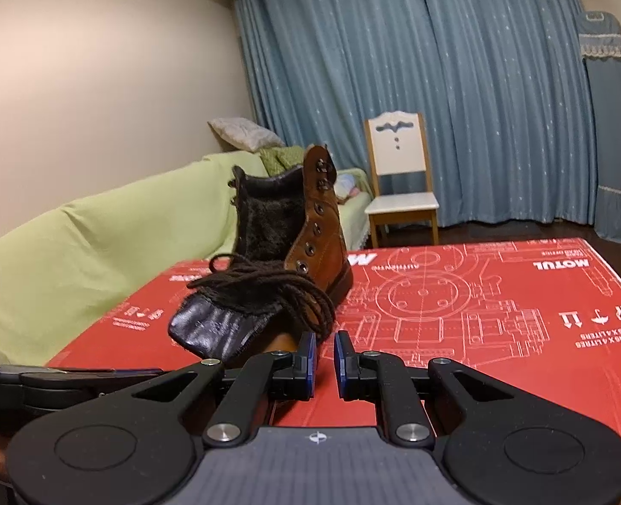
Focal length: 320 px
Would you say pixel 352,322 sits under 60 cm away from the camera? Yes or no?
yes
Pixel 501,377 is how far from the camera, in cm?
approx. 21.1 cm
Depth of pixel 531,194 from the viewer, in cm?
approx. 205.9 cm
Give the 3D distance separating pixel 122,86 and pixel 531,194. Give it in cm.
approx. 289.7 cm
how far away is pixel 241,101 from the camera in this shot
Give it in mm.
approx. 2396 mm
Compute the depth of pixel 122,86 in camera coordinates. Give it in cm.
approx. 135.7 cm
